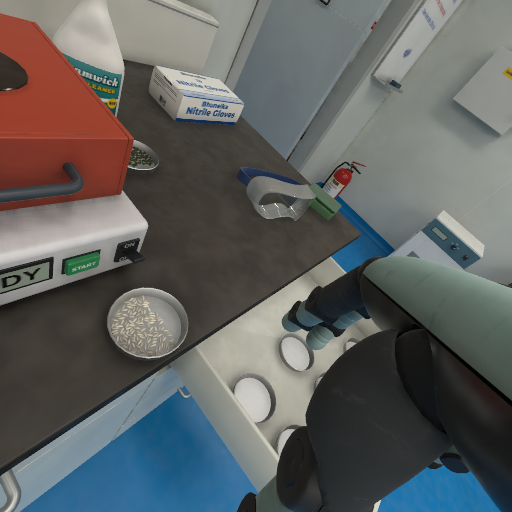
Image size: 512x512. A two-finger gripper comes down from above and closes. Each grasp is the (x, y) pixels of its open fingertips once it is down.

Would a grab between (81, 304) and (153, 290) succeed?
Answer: No

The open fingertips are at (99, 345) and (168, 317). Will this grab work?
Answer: Yes

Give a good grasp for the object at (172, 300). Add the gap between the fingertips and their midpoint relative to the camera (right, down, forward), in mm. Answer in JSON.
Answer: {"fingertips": [[97, 345], [170, 316]], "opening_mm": 86, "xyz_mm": [-135, 85, 338]}

